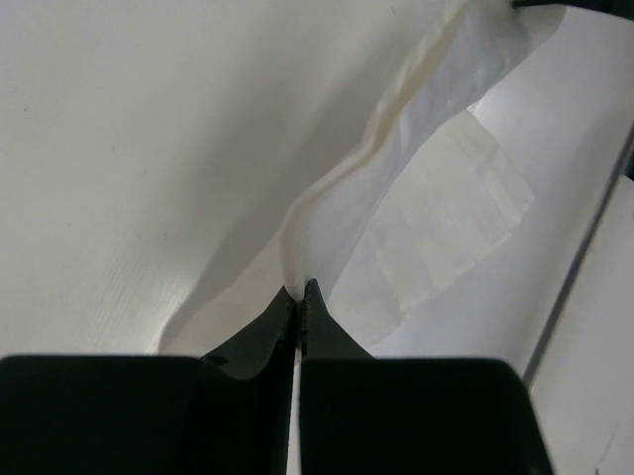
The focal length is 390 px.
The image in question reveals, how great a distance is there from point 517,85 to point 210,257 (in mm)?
395

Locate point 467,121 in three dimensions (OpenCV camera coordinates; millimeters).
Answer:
(168, -134, 433)

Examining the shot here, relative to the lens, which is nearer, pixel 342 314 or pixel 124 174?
pixel 124 174

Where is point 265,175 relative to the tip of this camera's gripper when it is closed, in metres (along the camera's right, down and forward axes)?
(-0.044, -0.081, 0.234)

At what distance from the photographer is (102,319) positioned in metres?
0.357

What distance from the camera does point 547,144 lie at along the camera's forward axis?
460mm

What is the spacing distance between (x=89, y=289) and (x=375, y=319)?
0.917 ft

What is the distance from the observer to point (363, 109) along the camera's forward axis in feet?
1.324

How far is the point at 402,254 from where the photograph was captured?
417 mm

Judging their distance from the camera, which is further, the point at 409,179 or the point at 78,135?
the point at 409,179

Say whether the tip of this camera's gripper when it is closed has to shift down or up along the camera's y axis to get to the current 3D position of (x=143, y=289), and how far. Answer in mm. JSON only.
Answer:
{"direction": "down", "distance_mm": 29}

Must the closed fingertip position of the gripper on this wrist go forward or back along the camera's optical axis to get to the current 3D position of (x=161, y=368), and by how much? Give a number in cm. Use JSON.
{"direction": "back", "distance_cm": 11.6}

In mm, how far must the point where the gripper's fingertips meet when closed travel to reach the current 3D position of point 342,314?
262

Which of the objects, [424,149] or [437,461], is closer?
[437,461]

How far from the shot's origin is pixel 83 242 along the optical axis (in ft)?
1.148

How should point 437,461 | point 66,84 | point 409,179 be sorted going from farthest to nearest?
point 409,179, point 66,84, point 437,461

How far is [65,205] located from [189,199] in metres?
0.107

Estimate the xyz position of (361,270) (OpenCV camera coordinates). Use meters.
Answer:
(0.046, 0.031, 0.407)

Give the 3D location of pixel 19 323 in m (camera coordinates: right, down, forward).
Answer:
(-0.264, 0.073, 0.341)

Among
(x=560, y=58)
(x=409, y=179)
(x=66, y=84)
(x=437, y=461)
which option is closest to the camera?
(x=437, y=461)

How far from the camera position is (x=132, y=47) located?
13.82 inches

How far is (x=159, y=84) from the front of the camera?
1.175ft

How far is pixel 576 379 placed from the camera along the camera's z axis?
1.588ft

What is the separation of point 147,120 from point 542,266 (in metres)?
0.466

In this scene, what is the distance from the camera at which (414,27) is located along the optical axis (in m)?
0.413

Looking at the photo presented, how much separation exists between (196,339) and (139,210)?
0.442 ft

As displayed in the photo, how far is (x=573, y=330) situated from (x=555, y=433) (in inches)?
5.21
